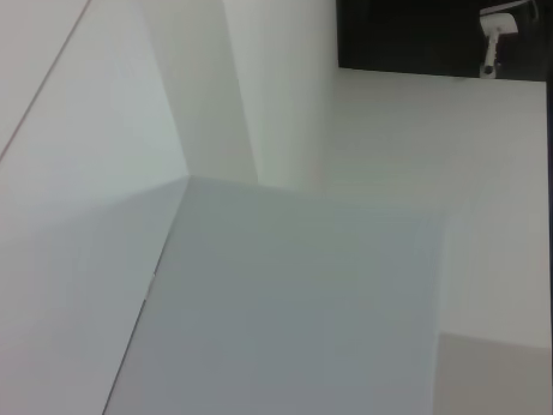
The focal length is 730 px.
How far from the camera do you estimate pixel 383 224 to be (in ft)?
3.507

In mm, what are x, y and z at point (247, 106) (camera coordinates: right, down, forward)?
(-62, -219, 1576)

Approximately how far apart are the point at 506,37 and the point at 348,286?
7.133 ft

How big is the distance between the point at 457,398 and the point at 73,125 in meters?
1.617

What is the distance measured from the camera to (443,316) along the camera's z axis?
2.229 meters

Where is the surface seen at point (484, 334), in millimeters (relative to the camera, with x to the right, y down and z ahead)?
(611, 375, 2189)

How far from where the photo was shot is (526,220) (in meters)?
2.442

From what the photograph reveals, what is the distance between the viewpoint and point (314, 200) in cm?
110.4

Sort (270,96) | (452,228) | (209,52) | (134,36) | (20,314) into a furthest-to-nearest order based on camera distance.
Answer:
(452,228) → (270,96) → (209,52) → (134,36) → (20,314)

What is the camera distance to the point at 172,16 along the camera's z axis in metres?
1.041

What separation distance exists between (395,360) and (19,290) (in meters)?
0.475

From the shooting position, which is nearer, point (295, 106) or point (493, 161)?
point (295, 106)

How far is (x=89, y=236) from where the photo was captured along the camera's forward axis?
0.825 meters

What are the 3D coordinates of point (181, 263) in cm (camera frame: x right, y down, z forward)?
(-13.6, 8.0, 104.4)

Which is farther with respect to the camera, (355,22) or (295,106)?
(355,22)

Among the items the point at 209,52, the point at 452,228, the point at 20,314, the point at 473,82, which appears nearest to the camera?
the point at 20,314

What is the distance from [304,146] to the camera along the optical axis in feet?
7.579

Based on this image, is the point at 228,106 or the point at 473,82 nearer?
the point at 228,106

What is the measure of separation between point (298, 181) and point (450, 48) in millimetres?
1072

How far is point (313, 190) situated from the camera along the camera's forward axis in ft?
8.399

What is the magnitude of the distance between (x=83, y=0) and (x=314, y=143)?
1.784 m

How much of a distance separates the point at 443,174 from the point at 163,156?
172.2cm

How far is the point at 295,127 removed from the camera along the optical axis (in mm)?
2144
